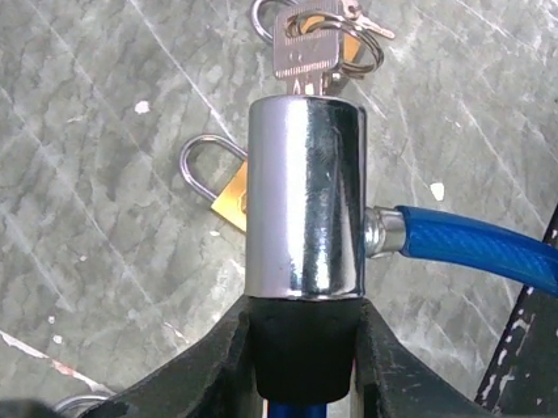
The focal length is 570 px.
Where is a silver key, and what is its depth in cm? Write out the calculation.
Location: (304, 53)
Edges: (274, 45), (341, 45)
Apparent size = 341 - 274 = 67 px
Actual size ≈ 1.4 cm
Distance = focal length * actual size / apparent size = 570 * 1.4 / 67 = 11.9 cm
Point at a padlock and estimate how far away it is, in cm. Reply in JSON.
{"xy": [228, 202], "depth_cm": 26.5}
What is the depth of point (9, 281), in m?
0.237
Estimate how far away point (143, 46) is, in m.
0.273
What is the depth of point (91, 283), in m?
0.248
